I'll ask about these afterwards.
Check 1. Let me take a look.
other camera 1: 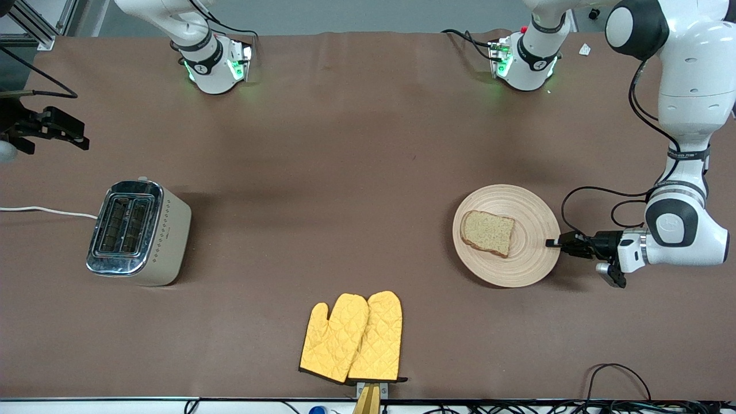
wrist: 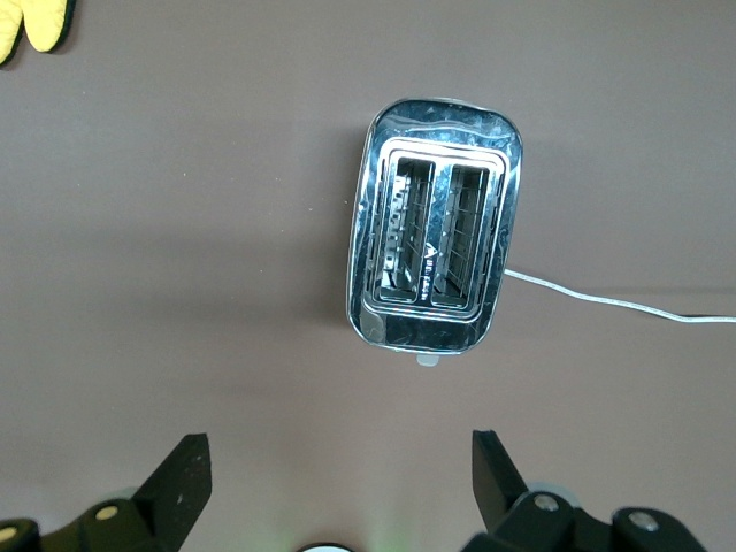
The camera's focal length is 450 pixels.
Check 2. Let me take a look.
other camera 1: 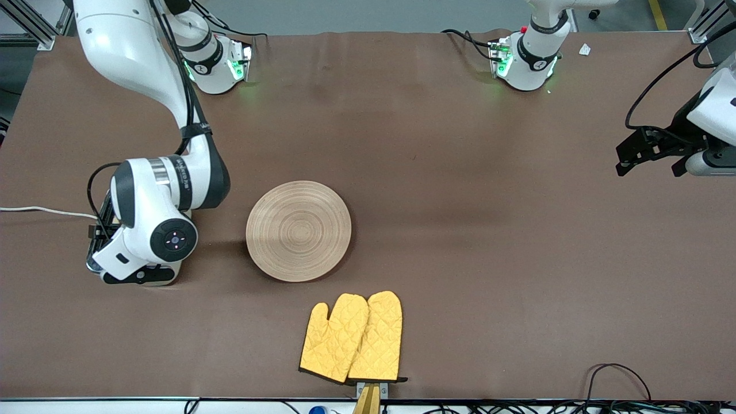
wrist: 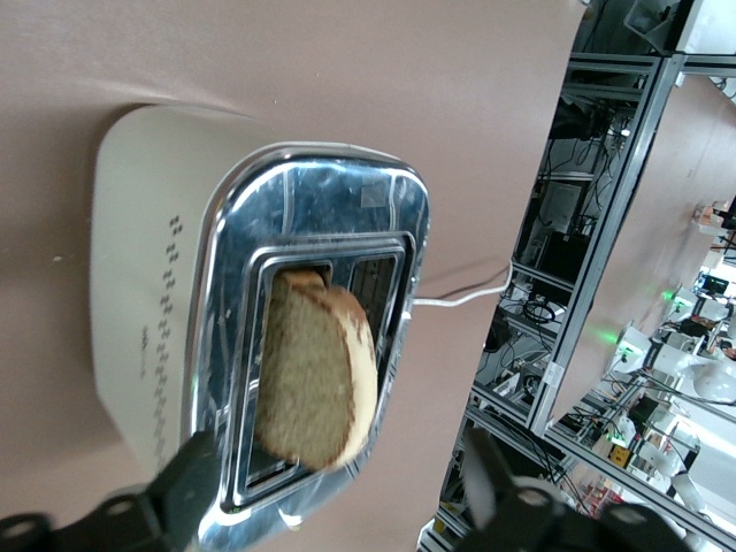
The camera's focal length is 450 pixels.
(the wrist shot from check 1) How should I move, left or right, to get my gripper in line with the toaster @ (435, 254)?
right
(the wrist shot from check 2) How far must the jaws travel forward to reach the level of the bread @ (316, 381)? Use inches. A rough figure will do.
2
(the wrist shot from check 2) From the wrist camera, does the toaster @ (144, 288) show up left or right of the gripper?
left
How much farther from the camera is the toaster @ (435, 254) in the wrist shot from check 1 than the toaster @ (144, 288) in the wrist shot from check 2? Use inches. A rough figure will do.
8
